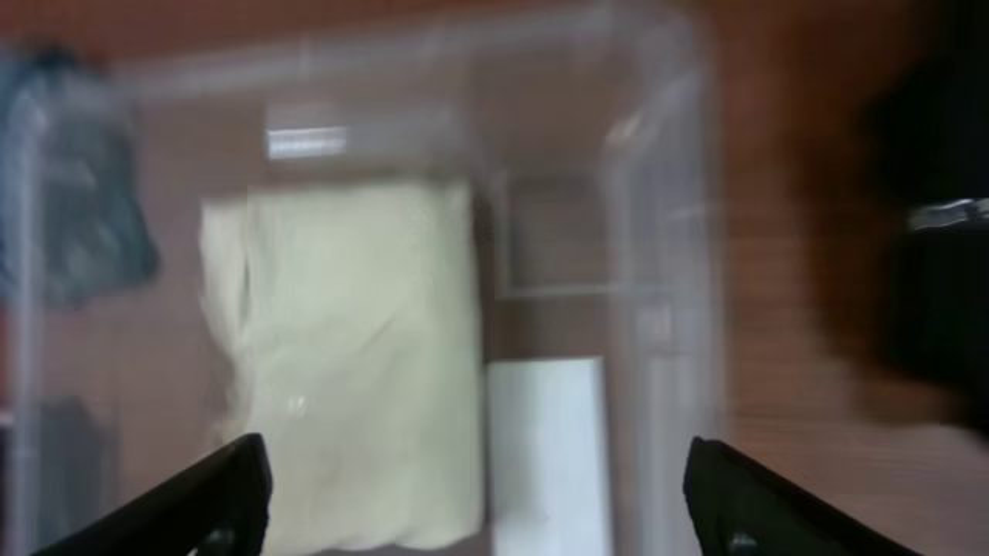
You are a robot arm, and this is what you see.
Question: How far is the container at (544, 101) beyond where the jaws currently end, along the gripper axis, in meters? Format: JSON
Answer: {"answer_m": 0.255}

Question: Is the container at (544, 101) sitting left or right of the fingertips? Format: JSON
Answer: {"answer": "right"}

